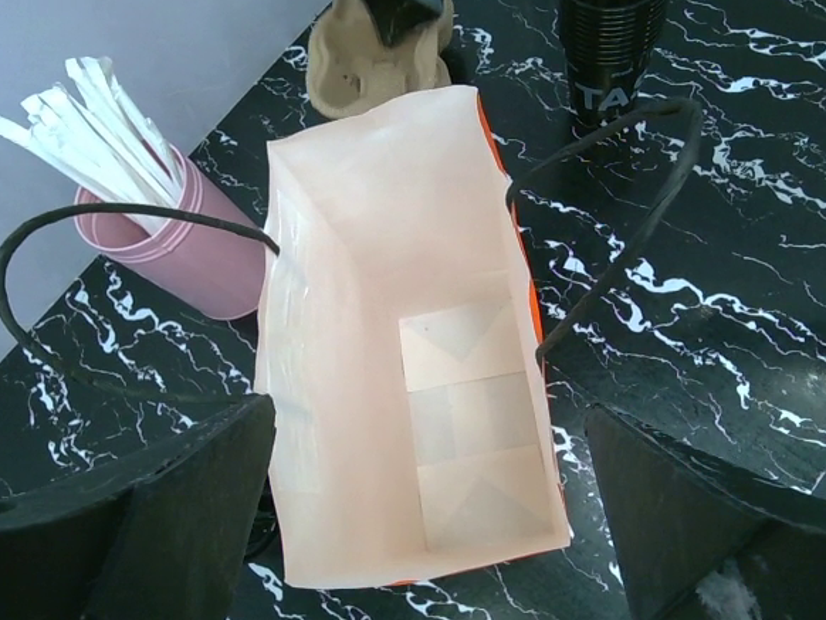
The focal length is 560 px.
Let me know the depth of the tall black cup.
Answer: About 431mm.
what sideways move puts the gripper in line with the tall black cup?
Answer: Right 135mm.
my fingertips and the orange paper bag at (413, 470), less than 700mm apart?
Answer: Yes.
